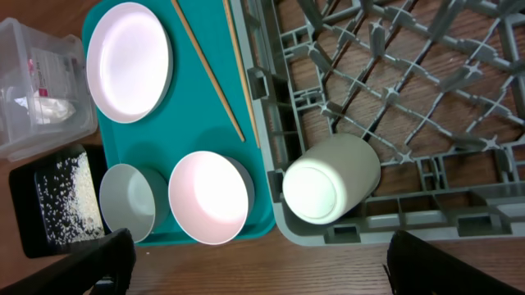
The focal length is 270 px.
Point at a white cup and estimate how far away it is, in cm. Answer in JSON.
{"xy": [332, 176], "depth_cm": 20.2}
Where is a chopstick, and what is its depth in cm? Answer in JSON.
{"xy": [235, 126], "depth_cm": 35.9}
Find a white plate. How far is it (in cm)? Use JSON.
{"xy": [130, 61], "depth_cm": 43.3}
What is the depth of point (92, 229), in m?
0.508
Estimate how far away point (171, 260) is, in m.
0.437
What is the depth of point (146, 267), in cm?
46.1
